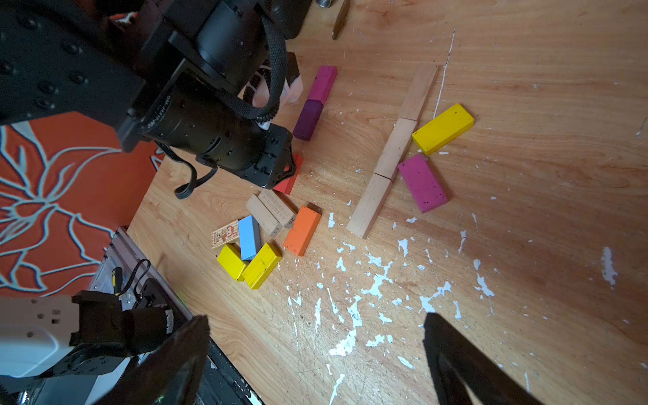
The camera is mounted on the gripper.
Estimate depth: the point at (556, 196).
215mm
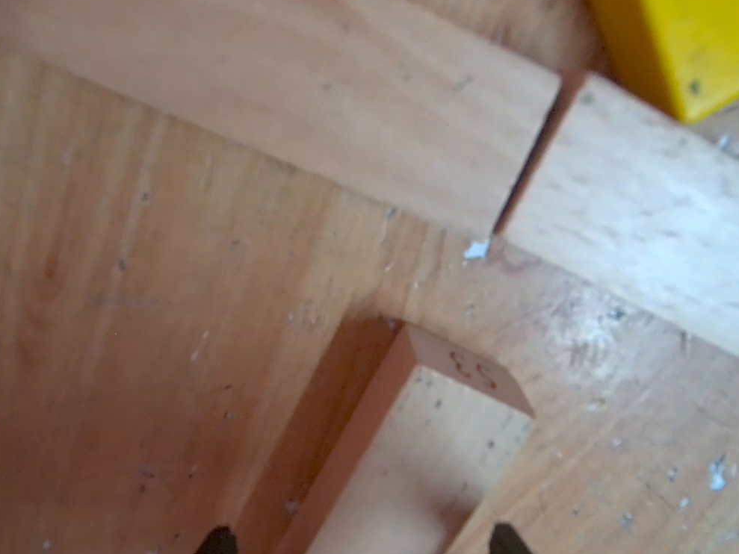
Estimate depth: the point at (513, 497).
110mm
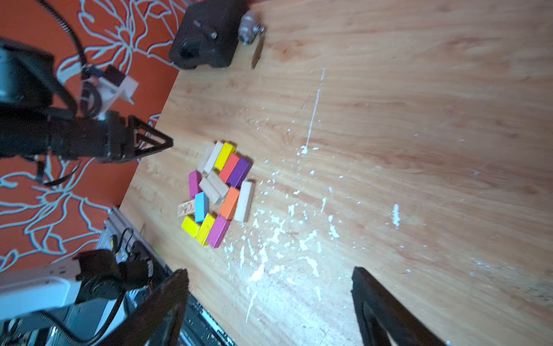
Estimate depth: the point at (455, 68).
284mm
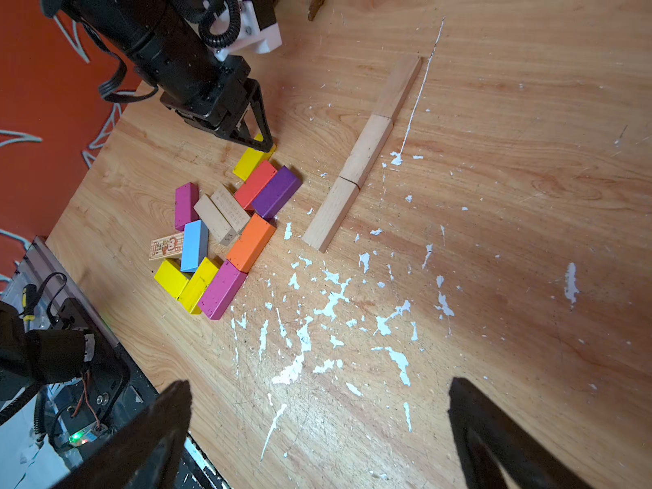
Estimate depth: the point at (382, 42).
338mm
